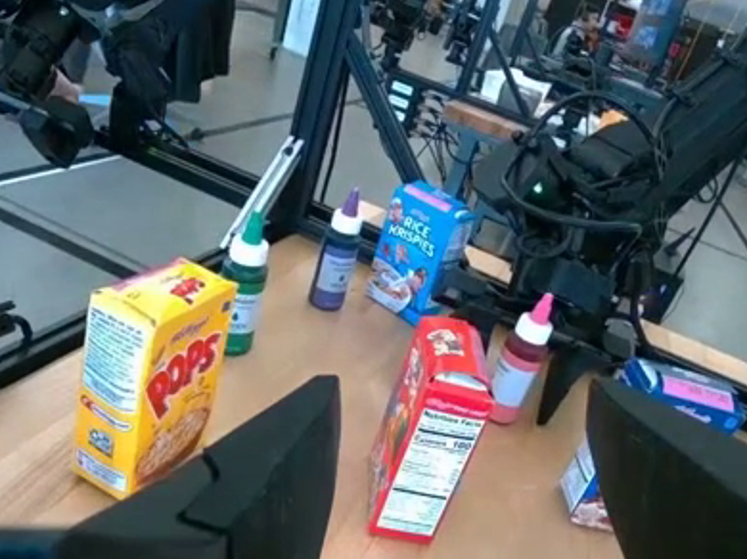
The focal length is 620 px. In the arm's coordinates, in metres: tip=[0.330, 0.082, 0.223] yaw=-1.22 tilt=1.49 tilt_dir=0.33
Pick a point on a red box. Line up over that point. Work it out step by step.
Red box: pixel (439, 408)
Spot straight below the gripper: below the picture
Offset right in the picture ≈ 0.042 m
Offset up in the picture ≈ 0.188 m
Picture right, in the arm's axes = (cos(yaw), sin(yaw)) = (cos(-1.22), sin(-1.22)) = (0.344, -0.939)
Picture up, in the arm's axes = (-sin(yaw), cos(yaw)) = (0.939, 0.344)
Move = offset right · picture right + offset up · picture up = 0.042 · (0.344, -0.939) + 0.188 · (0.939, 0.344) = (0.191, 0.025) m
Target = tip + move = (0.330, 0.082) + (0.191, 0.025) = (0.521, 0.107) m
Distance to move = √(0.191² + 0.025²) = 0.193 m
Lined up before the move (within 0.02 m)? 0.193 ≥ 0.02, so no
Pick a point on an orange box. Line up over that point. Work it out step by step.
Orange box: pixel (158, 314)
Spot straight below the gripper: below the picture
Offset right in the picture ≈ -0.111 m
Offset up in the picture ≈ 0.181 m
Picture right, in the arm's axes = (cos(yaw), sin(yaw)) = (cos(-1.22), sin(-1.22)) = (0.344, -0.939)
Picture up, in the arm's axes = (-sin(yaw), cos(yaw)) = (0.939, 0.344)
Move = offset right · picture right + offset up · picture up = -0.111 · (0.344, -0.939) + 0.181 · (0.939, 0.344) = (0.132, 0.166) m
Target = tip + move = (0.330, 0.082) + (0.132, 0.166) = (0.462, 0.248) m
Distance to move = √(0.132² + 0.166²) = 0.212 m
Lined up before the move (within 0.02 m)? 0.212 ≥ 0.02, so no
